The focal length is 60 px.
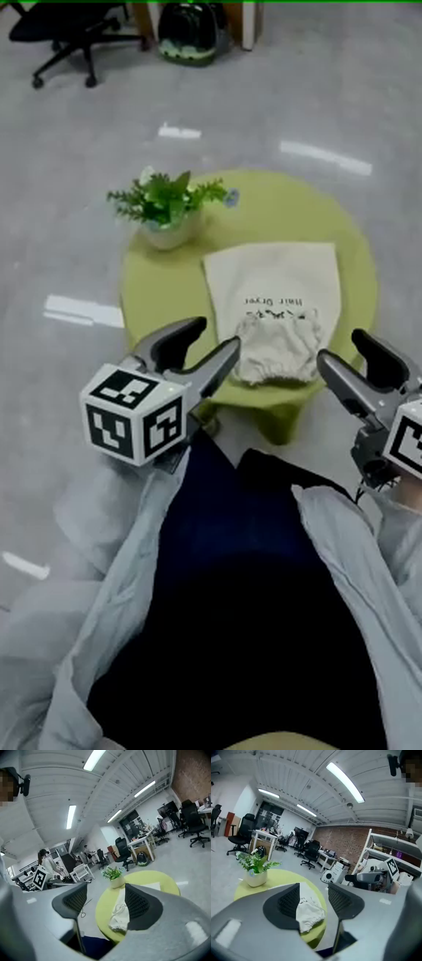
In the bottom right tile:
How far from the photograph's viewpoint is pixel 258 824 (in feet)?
10.131

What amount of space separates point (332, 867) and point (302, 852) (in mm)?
1997

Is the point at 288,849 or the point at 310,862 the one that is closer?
the point at 310,862

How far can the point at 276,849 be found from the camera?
2.774 metres

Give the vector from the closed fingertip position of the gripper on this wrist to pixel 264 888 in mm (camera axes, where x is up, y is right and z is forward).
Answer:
(-123, -268, 125)

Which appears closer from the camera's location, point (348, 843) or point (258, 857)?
point (258, 857)

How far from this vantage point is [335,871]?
2.070m

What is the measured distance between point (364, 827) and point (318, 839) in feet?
10.438

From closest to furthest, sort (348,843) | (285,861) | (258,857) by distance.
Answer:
1. (258,857)
2. (285,861)
3. (348,843)

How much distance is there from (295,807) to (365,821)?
3.913 metres

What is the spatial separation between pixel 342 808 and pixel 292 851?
373.0 cm

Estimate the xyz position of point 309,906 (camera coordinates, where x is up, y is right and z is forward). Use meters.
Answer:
(-0.253, -0.033, 0.262)

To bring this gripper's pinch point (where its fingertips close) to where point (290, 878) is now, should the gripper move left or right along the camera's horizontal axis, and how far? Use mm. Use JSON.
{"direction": "left", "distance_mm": 197}

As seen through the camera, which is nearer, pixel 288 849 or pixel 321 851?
pixel 321 851

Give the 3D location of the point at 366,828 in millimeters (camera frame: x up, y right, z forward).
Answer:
(1047, 1975, 1984)

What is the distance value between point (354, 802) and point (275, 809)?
476.7 centimetres

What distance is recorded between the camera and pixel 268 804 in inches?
112.20

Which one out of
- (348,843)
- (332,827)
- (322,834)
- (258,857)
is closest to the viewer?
(258,857)

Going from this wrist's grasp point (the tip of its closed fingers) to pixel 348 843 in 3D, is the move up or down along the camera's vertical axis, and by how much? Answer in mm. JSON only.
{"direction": "up", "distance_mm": 555}

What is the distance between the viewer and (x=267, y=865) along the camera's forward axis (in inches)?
10.66

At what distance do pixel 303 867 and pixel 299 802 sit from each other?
11.263ft

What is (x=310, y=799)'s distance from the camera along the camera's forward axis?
235.7 cm

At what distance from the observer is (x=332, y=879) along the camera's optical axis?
81.15 inches

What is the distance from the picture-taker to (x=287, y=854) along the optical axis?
112.44 inches

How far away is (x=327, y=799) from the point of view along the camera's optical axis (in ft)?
6.500

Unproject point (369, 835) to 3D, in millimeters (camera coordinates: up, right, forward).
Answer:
(532, 1423, 1343)

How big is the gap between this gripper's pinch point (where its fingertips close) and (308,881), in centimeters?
43.5
